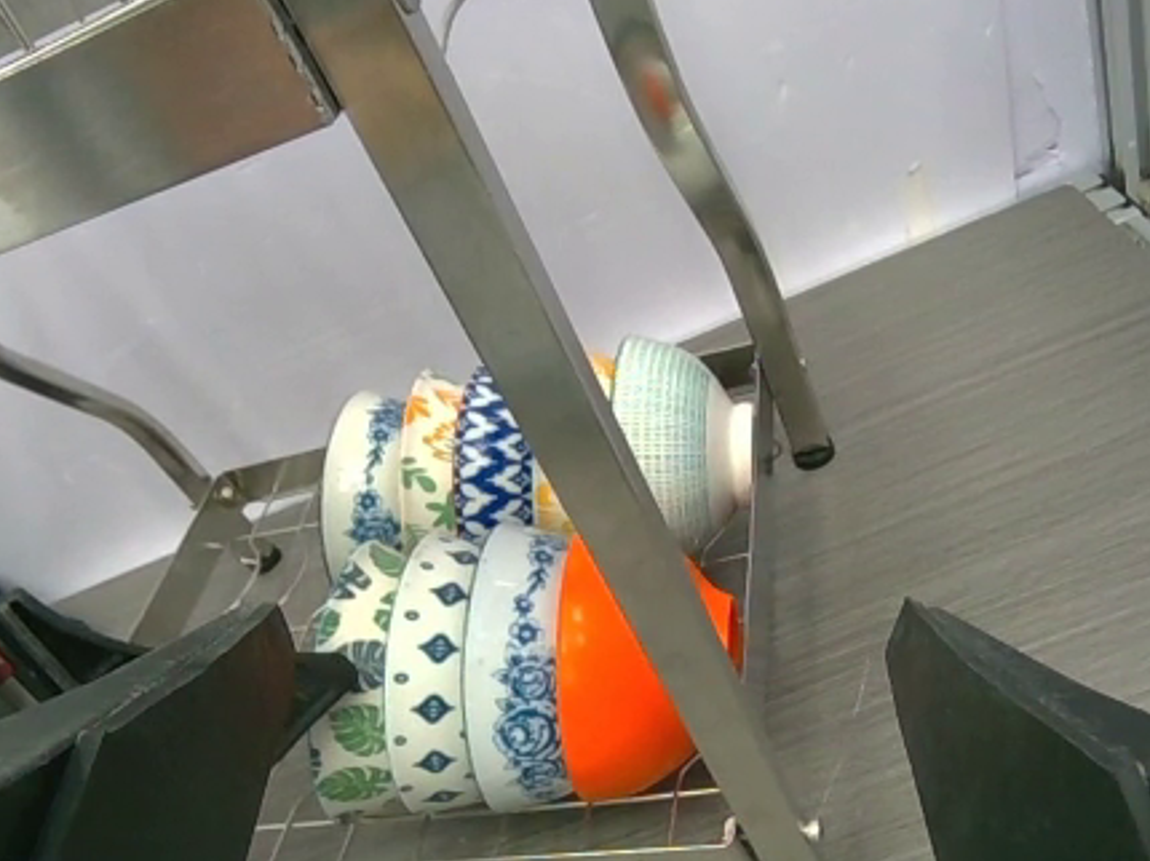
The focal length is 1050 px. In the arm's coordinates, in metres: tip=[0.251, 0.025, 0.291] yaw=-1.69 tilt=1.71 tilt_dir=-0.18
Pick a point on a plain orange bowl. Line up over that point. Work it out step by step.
Plain orange bowl: pixel (624, 733)
Where the gripper would land: below the picture
Offset right in the picture ~ -0.066 m
Offset up in the picture ~ 0.124 m
Picture right, in the arm's axes = (cos(yaw), sin(yaw)) = (cos(-1.69), sin(-1.69)) = (-0.119, -0.993)
Picture up, in the arm's axes = (-sin(yaw), cos(yaw)) = (0.993, -0.119)
Move = offset right * picture right + offset up * picture up = -0.066 * (-0.119, -0.993) + 0.124 * (0.993, -0.119) = (0.131, 0.051) m
Target = tip + move = (0.251, 0.025) + (0.131, 0.051) = (0.382, 0.076) m
Length of the move = sqrt(0.131**2 + 0.051**2) = 0.141 m
Lined up already (within 0.02 m)? 0.141 >= 0.02, so no
